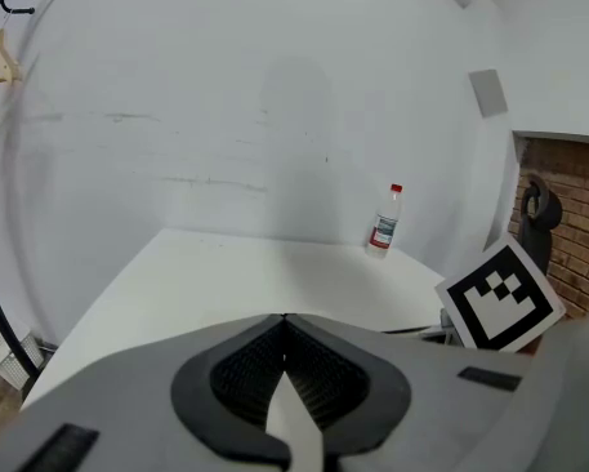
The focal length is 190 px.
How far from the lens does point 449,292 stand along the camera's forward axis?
11.3cm

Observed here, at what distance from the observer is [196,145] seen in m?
0.438

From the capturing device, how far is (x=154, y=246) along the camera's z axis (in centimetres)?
38.1

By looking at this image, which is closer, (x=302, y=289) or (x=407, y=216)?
(x=302, y=289)

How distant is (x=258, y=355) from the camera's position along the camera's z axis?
0.084 metres

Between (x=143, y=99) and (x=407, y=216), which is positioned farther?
(x=407, y=216)

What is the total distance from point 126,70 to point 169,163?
30.4cm

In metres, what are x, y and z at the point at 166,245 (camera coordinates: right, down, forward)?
(-0.296, 0.028, 0.403)

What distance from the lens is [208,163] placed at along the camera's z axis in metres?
0.462

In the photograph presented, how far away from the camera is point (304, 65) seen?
0.433 metres

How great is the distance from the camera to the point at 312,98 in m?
0.475

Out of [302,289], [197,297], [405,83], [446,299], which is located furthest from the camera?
[405,83]

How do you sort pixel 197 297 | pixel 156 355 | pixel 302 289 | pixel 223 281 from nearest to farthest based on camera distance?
1. pixel 156 355
2. pixel 197 297
3. pixel 223 281
4. pixel 302 289

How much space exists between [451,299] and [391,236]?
19.61 inches

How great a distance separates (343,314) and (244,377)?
0.304m

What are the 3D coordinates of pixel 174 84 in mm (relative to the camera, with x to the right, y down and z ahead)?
(-312, -389, 364)

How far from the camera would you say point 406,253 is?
775 mm

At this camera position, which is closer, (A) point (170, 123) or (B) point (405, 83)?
(A) point (170, 123)

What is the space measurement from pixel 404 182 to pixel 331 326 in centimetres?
72.4

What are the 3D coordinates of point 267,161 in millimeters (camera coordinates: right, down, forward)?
(-74, -203, 505)

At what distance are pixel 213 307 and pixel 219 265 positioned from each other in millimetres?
125

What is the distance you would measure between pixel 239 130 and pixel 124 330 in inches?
19.27

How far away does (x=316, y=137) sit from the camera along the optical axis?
0.518 metres
